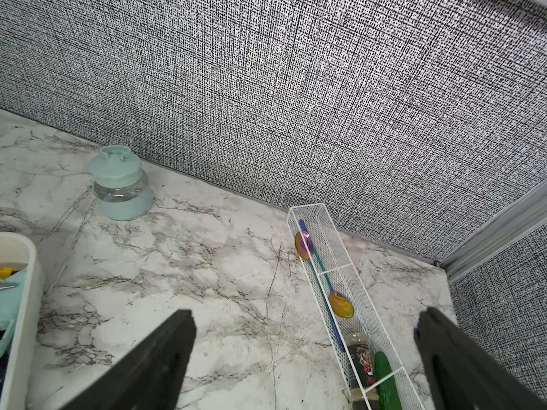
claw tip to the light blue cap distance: 423 mm
